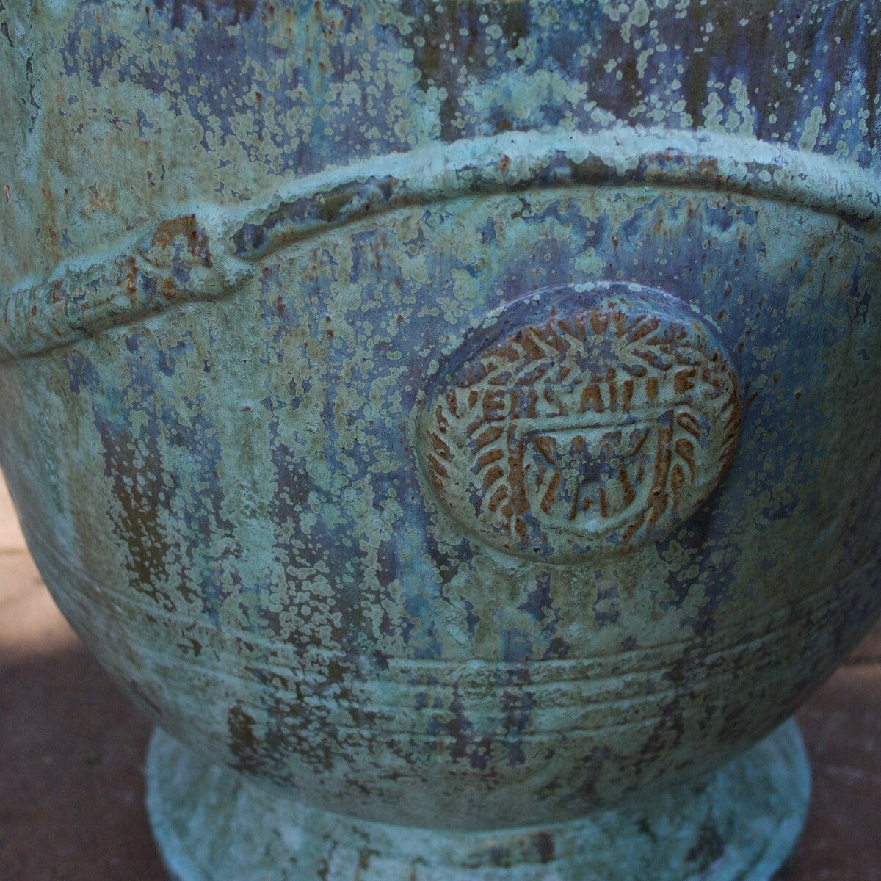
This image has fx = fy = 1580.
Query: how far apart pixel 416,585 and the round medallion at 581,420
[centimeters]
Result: 10.8 centimeters
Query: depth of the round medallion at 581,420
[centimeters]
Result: 62.6 centimeters
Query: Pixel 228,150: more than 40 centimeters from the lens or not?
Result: yep
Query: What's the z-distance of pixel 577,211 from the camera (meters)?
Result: 0.609 meters
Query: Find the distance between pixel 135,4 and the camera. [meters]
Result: 0.608 meters
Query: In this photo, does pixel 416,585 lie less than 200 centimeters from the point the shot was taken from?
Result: yep
